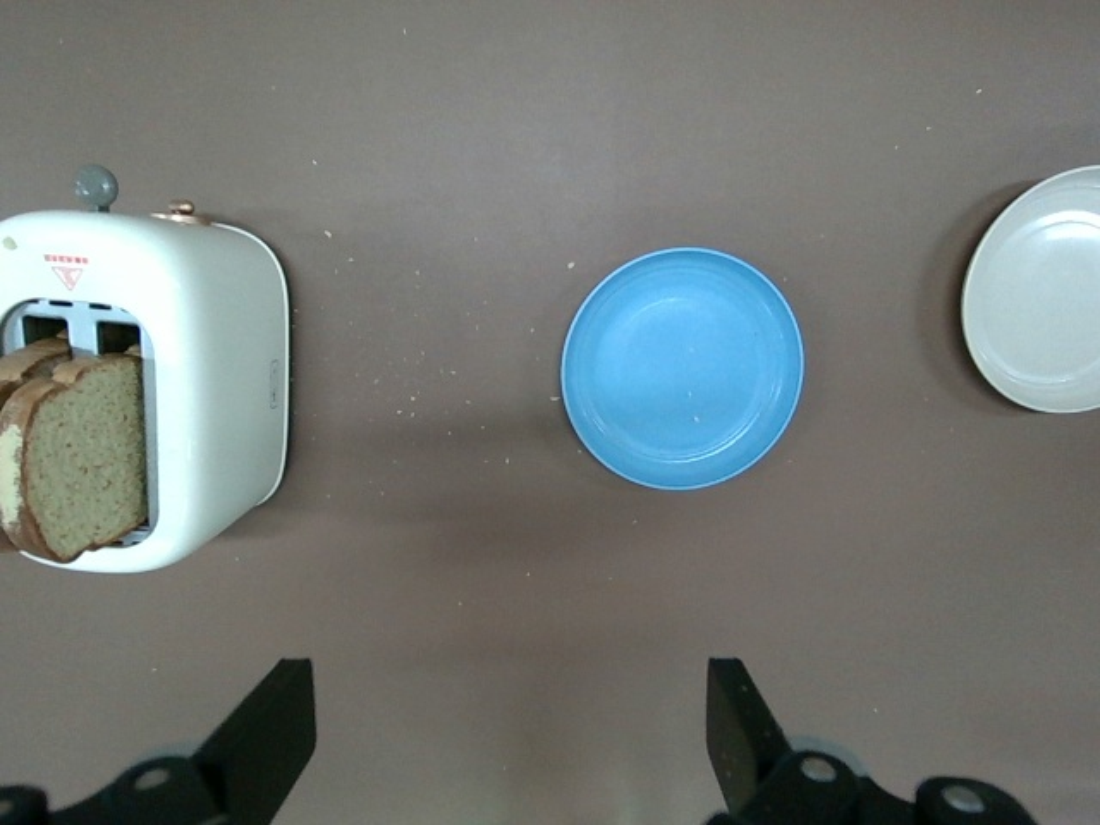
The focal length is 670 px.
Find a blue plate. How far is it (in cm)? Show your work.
Pixel: (684, 370)
Edge pixels: (561, 369), (805, 369)
Size in pixels = 805 − 561 = 244 px
True size ≈ 20.1 cm
Distance from the camera = focal length × true size ÷ size in pixels = 670 × 20.1 ÷ 244 = 55.2 cm
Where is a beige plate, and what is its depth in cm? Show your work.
Pixel: (1037, 291)
Edge pixels: (1030, 188), (1030, 408)
Size in pixels = 408 − 188 = 220 px
True size ≈ 18.0 cm
Distance from the camera = focal length × true size ÷ size in pixels = 670 × 18.0 ÷ 220 = 54.8 cm
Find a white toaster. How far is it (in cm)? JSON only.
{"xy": [207, 394], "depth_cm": 41.3}
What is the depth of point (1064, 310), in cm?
55.3
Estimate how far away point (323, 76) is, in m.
0.508
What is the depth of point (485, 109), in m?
0.517
